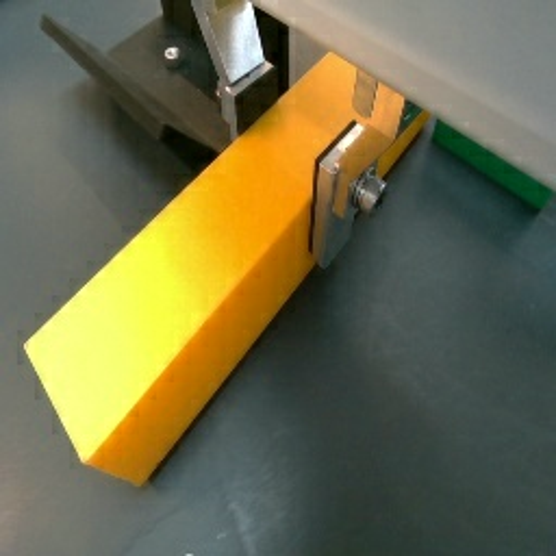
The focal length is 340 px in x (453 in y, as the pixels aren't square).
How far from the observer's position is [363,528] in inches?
4.48

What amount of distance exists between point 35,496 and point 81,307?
0.211 ft

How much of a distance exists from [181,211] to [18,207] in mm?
130

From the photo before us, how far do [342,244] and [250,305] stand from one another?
1.62 inches

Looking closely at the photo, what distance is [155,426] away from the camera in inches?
4.17

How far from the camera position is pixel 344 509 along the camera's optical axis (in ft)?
0.383

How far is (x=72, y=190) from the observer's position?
0.622 ft

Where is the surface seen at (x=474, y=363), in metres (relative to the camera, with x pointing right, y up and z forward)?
(0.081, -0.026, 0.135)

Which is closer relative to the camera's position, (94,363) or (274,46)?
(94,363)

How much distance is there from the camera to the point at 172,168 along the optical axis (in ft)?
0.628

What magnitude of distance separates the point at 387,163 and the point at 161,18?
186 mm

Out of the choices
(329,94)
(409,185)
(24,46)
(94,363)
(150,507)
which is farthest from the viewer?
(24,46)

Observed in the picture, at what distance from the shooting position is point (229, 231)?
11.4 centimetres

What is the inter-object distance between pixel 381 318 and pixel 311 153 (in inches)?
2.39

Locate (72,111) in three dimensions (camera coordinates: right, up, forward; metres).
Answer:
(-0.130, 0.082, 0.220)

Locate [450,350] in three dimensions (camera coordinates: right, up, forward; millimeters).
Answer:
(73, -22, 137)

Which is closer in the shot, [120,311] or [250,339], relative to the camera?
[120,311]

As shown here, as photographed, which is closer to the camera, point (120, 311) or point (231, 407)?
point (120, 311)

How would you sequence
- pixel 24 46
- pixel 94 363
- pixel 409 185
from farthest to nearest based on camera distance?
1. pixel 24 46
2. pixel 409 185
3. pixel 94 363

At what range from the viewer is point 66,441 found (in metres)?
0.132

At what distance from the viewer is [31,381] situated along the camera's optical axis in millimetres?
144

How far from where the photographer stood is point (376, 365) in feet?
0.450

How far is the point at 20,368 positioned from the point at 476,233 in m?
0.213
